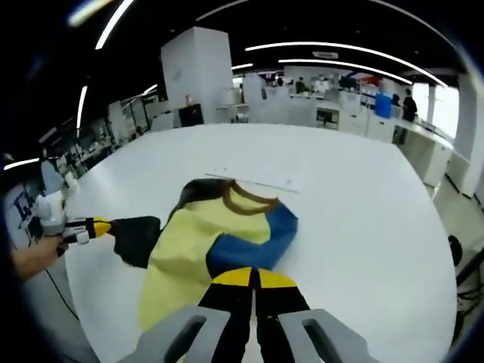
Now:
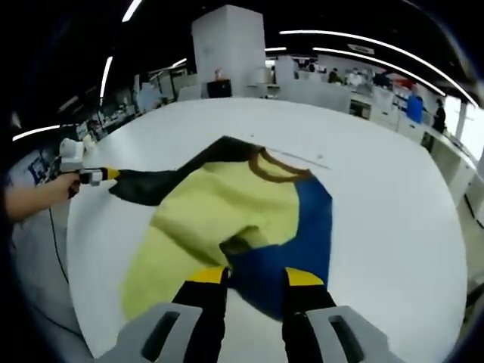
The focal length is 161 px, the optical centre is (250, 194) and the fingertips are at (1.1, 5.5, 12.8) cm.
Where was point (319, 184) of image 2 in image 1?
[287, 211]
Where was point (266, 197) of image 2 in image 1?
[241, 228]
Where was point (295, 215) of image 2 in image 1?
[267, 240]
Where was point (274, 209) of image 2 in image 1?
[249, 238]
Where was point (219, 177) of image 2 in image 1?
[199, 214]
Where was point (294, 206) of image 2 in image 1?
[266, 233]
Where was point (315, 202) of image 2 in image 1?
[285, 227]
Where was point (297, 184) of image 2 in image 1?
[267, 213]
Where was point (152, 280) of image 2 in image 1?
[162, 311]
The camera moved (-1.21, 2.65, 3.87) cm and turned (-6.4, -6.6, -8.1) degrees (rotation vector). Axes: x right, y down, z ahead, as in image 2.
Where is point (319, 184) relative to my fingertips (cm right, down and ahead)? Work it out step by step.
Same point in image 1: (287, 211)
Lens distortion: small
With the camera's turn undone = (287, 211) rotated by (6.4, 6.6, 8.1) degrees = (305, 200)
Parallax in y = 200 − 184 = 16 px
Pixels from centre = 200 − 194 = 6 px
Depth = (focal length × move down − pixels from centre × move ahead) ÷ parallax = (161 × 2.65 − 6 × 3.87) ÷ 16 = (426.65 − 23.22) ÷ 16 = 403.43 ÷ 16 = 25.2 cm
Right of the camera ≈ 11.5 cm
Down from the camera ≈ -1.6 cm
Offset = (right, down, depth) − fingertips = (11.5, -1.6, 25.2) − (1.1, 5.5, 12.8) = (10.4, -7.1, 12.4) cm
Would closing now pinch that exact spot? no
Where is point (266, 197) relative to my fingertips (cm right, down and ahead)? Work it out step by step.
Same point in image 1: (241, 228)
Lens distortion: too large to triangulate
Depth by eye ≈ 23.4 cm
Right of the camera = (x − centre x) × depth ÷ focal length = (266 − 250) × 23.4 ÷ 161 = 2.3 cm
Down from the camera = (y − centre y) × depth ÷ focal length = (197 − 194) × 23.4 ÷ 161 = 0.4 cm
Offset = (right, down, depth) − fingertips = (2.3, 0.4, 23.4) − (1.1, 5.5, 12.8) = (1.2, -5.1, 10.6) cm
Would closing now pinch that exact spot? no
